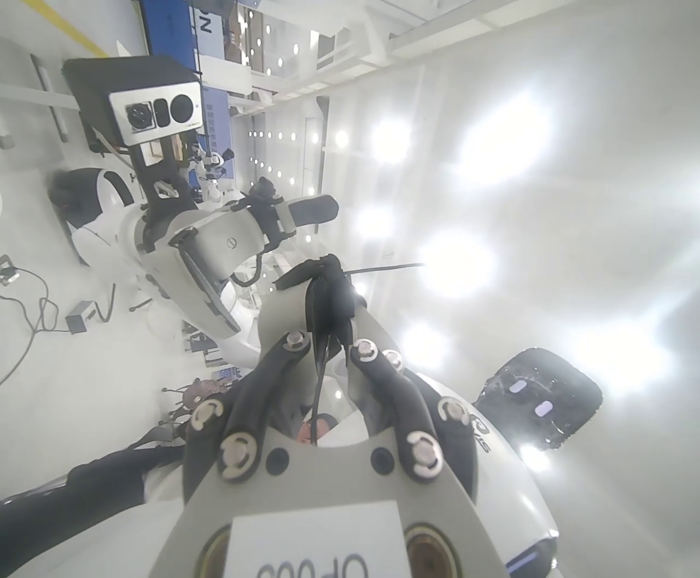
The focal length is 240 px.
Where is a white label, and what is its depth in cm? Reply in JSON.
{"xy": [358, 541], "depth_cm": 4.9}
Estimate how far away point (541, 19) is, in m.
2.932
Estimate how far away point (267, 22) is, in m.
5.079
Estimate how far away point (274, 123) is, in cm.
659.7
